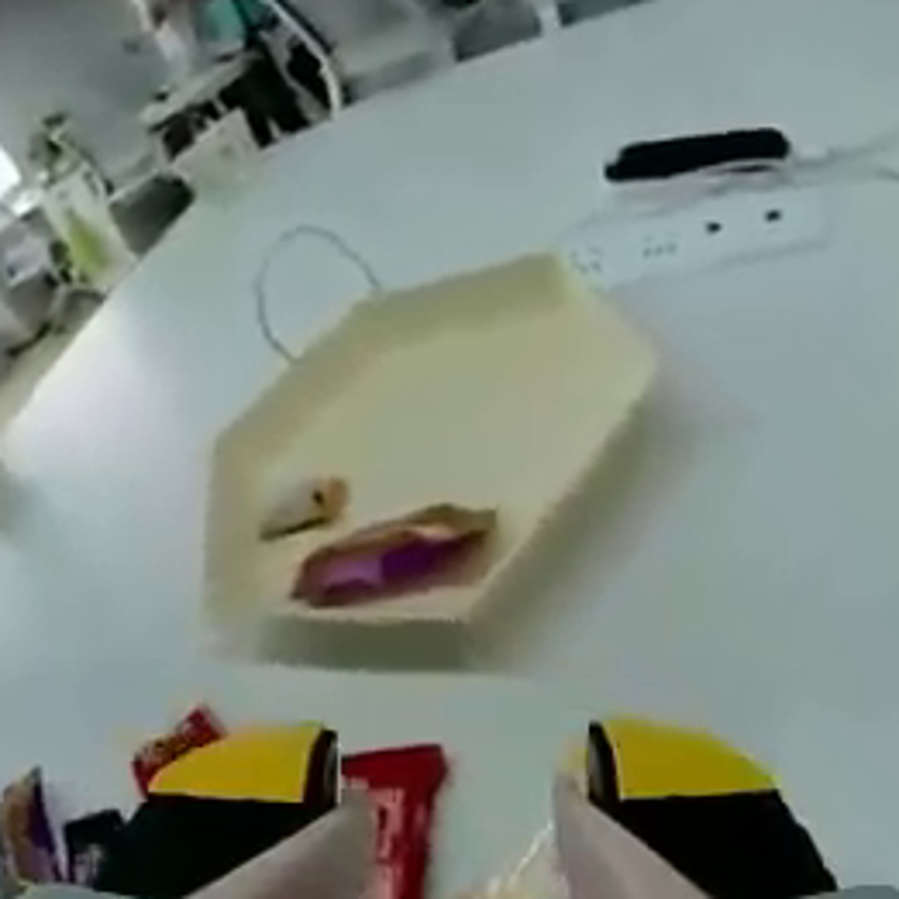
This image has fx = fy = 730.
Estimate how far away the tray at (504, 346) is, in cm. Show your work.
Actual span ≈ 22.0 cm
Edge pixels: (234, 654), (597, 291)
Span in the image = √((597 − 234)² + (654 − 291)²) = 513 px
Distance from the camera = focal length × actual span ÷ span in the image = 730 × 22.0 ÷ 513 = 31.3 cm
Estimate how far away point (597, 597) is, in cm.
22.9
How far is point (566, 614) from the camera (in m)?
0.23
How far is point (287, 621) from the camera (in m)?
0.28
